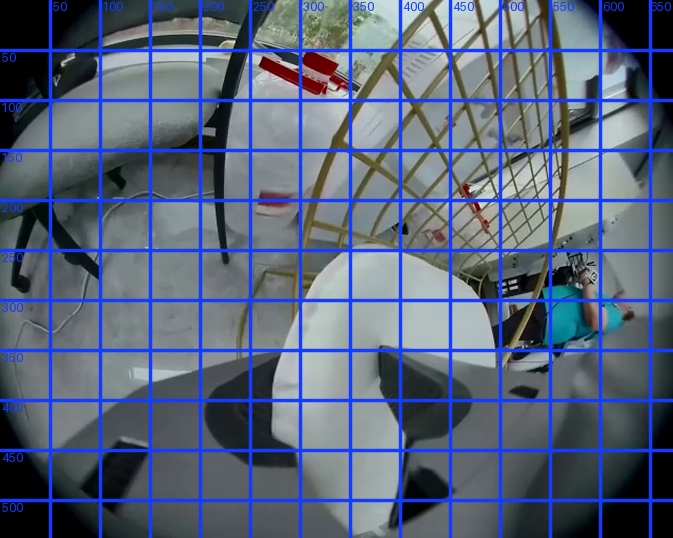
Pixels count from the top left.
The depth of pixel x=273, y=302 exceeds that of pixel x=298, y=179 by 176 millimeters.
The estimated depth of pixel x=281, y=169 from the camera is 270 millimeters.
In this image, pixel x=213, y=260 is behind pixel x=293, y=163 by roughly 166 millimeters.
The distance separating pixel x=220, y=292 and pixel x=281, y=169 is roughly 385 millimeters.
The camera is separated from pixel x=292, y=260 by 558 millimeters.
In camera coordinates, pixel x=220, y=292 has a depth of 413 millimeters.
